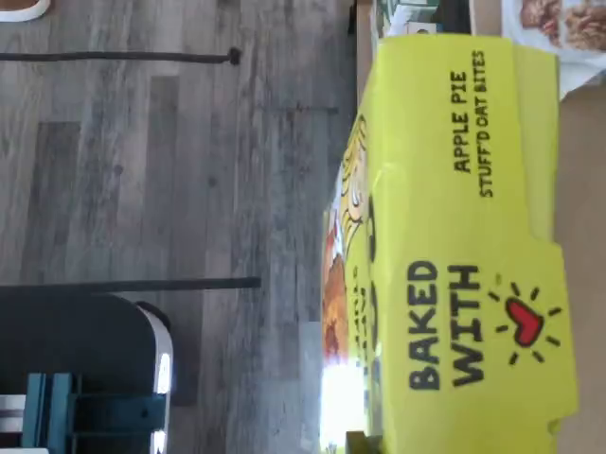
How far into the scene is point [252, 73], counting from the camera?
Approximately 1.157 metres

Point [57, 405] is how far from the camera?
Approximately 0.588 metres

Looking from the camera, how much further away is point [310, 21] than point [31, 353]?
Approximately 0.536 metres

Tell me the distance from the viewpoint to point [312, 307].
Approximately 1.026 metres

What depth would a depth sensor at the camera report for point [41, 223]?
Approximately 1.055 metres

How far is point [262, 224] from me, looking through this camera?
Approximately 1.066 metres

